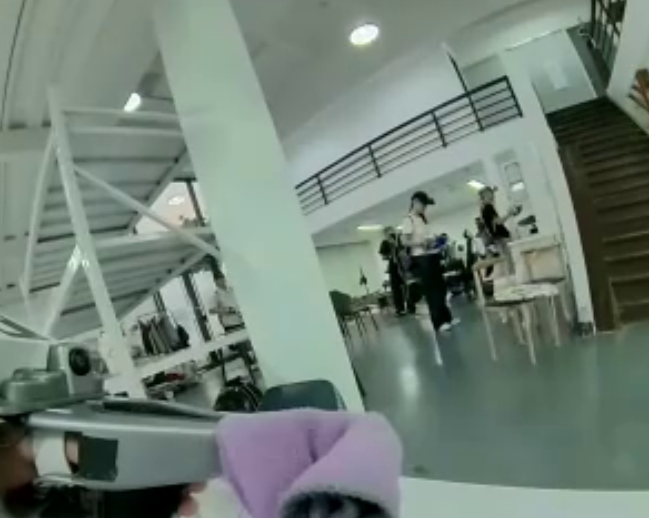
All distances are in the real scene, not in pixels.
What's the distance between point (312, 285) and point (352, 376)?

Around 38.1 cm, point to point.

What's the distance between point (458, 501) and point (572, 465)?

Around 85.9 cm, point to point.

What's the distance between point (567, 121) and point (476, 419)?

Around 582.1 cm, point to point.

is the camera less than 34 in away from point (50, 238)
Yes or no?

No

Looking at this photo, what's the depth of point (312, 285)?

That's 121.2 cm.

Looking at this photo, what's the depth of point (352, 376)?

I'd estimate 122.0 cm.

